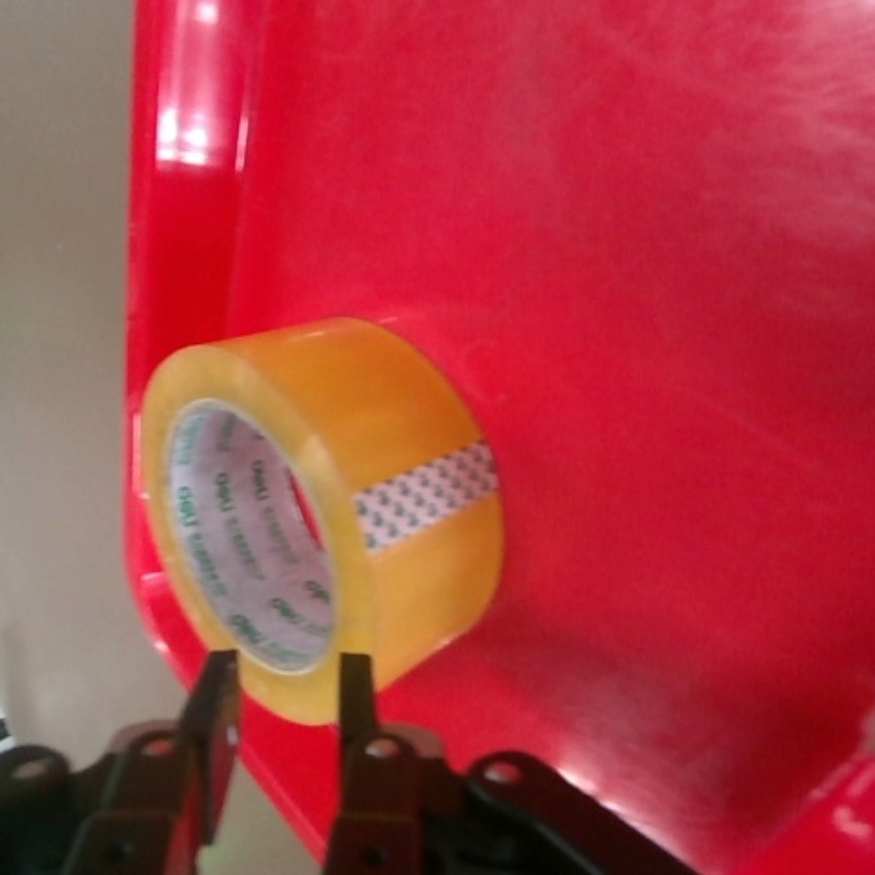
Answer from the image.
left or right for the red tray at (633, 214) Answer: Right.
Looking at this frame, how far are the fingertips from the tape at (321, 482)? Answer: Estimated at 0.051 m.
